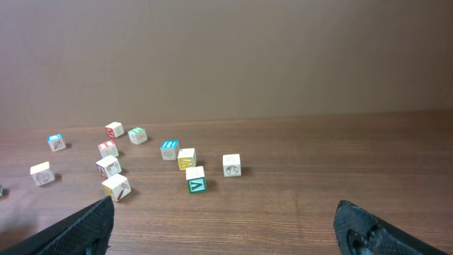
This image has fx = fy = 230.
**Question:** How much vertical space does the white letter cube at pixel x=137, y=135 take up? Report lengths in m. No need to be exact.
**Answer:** 0.03 m

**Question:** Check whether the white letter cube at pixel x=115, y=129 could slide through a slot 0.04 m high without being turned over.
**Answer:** Yes

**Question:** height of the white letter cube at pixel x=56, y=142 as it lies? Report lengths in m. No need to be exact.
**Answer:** 0.03 m

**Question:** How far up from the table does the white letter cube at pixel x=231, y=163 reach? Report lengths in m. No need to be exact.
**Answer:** 0.03 m

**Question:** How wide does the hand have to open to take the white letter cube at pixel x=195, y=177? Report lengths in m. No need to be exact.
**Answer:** 0.03 m

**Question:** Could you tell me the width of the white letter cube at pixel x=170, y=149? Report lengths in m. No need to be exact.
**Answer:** 0.04 m

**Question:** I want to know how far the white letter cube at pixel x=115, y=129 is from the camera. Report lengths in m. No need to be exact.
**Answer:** 0.59 m

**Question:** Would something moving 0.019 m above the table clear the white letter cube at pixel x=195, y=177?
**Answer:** No

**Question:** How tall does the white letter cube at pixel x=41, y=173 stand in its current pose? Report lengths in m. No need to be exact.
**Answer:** 0.03 m

